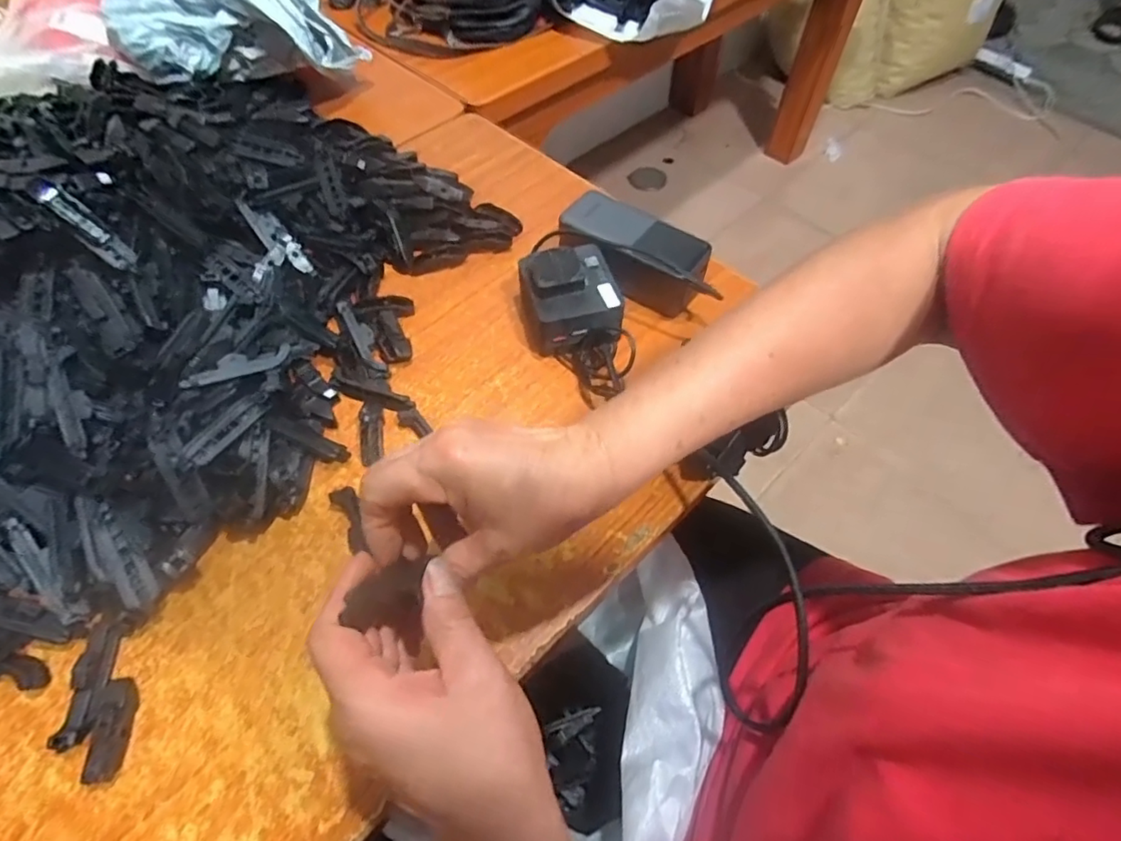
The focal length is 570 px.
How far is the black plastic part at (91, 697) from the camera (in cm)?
33.5
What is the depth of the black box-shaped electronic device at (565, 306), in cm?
47.8
